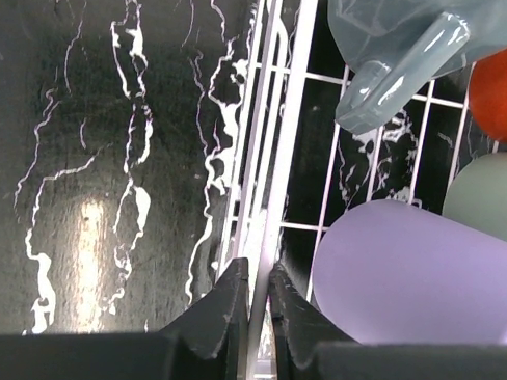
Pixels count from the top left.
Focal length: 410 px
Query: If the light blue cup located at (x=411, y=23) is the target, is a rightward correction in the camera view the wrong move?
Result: no
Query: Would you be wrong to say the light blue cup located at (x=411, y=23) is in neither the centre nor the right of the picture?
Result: yes
